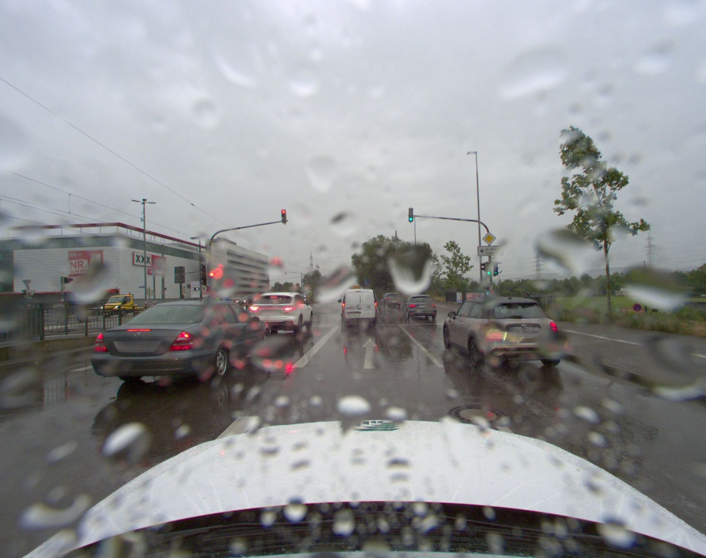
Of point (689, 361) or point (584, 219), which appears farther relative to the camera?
point (584, 219)

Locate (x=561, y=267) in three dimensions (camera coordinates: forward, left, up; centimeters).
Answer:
(1962, -1184, 63)

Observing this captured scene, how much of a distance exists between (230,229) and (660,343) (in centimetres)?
2079

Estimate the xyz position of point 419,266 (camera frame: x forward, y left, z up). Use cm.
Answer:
(4894, -936, 167)

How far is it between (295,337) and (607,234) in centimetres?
1311

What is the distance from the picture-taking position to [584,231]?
47.9 feet

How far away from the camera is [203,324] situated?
6105 millimetres

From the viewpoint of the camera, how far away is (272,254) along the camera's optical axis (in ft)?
41.9

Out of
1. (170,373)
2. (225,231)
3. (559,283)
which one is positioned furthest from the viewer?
(225,231)

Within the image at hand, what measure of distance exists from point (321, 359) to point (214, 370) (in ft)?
9.41

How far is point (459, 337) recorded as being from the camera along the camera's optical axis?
8.17 meters

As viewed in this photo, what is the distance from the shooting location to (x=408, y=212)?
2136cm

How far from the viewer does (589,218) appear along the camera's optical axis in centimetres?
1521

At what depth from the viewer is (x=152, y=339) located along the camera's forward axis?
18.6ft

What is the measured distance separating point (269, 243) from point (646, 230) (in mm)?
14190

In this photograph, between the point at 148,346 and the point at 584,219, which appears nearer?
the point at 148,346

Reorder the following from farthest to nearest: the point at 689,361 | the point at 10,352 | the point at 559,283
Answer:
the point at 559,283, the point at 10,352, the point at 689,361

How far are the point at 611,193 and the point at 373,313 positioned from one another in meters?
11.4

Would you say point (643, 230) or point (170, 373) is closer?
point (170, 373)

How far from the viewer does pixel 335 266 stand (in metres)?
16.2

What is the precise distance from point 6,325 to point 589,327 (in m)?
16.4

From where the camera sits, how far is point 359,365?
15.8m

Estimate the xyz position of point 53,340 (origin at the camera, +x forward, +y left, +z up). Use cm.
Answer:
(955, 787, -161)
